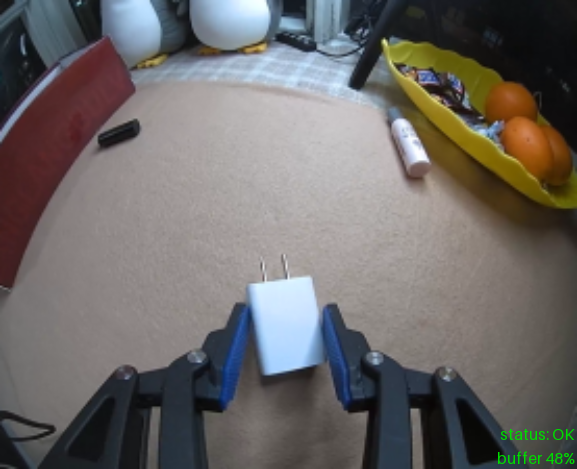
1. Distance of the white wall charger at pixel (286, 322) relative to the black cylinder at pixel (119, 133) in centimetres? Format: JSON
{"estimate_cm": 24.8}
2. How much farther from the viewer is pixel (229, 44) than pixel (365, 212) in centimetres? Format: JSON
{"estimate_cm": 8.9}
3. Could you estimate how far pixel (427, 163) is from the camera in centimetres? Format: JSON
{"estimate_cm": 16.1}
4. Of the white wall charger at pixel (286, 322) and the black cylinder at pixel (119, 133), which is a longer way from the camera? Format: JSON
{"estimate": "black cylinder"}
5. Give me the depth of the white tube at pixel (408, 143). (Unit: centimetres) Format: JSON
{"estimate_cm": 17.0}
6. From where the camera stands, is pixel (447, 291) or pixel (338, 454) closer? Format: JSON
{"estimate": "pixel (338, 454)"}
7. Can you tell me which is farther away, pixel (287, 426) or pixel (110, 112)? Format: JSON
{"estimate": "pixel (110, 112)"}
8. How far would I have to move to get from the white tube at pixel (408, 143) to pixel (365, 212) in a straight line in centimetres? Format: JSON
{"estimate_cm": 7.2}
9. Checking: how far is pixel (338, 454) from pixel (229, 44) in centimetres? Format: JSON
{"estimate_cm": 43.5}
